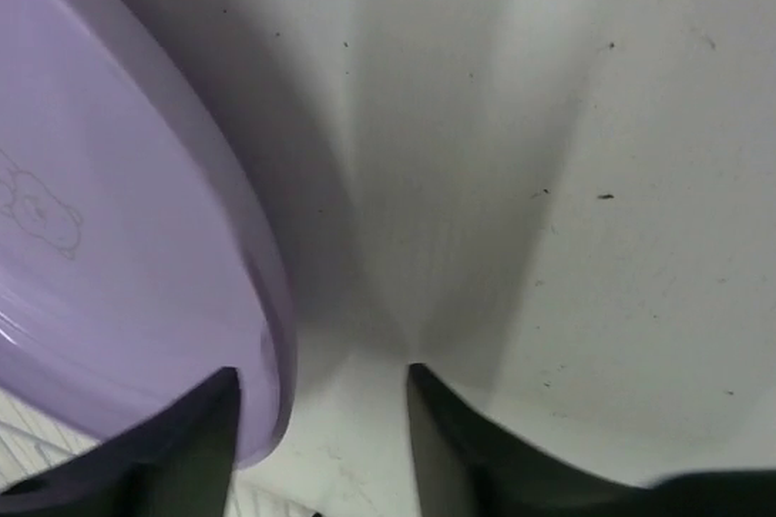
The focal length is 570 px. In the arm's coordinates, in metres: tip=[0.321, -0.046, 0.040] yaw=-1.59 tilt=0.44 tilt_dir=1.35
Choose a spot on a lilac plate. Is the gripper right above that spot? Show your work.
Lilac plate: at (79, 241)
Where the gripper would land: (346, 336)
Gap right in the image ≈ -0.070 m
Gap up in the image ≈ 0.026 m
Image right, in the arm's axes = (cos(yaw), sin(yaw)) = (cos(-1.59), sin(-1.59)) = (-0.019, -1.000)
Image up, in the arm's axes = (-sin(yaw), cos(yaw)) = (1.000, -0.019)
Move = gap right * image right + gap up * image up = -0.070 * (-0.019, -1.000) + 0.026 * (1.000, -0.019) = (0.027, 0.070) m
Goal = tip + move = (0.321, -0.046) + (0.027, 0.070) = (0.348, 0.024) m
Length of the move = sqrt(0.027^2 + 0.070^2) = 0.075 m
Lined up (within 0.02 m)? 0.075 >= 0.02, so no
